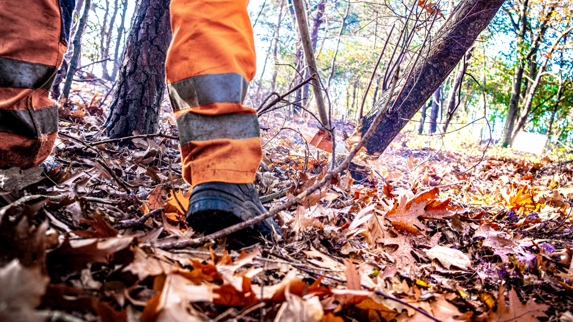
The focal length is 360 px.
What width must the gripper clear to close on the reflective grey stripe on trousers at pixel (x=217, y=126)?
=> 2.3 in wide.
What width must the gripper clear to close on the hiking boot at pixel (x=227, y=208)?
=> 4.2 in wide.
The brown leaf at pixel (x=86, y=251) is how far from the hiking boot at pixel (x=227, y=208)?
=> Somewhere around 12.0 in.
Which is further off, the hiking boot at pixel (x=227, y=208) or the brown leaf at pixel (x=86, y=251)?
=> Probably the hiking boot.
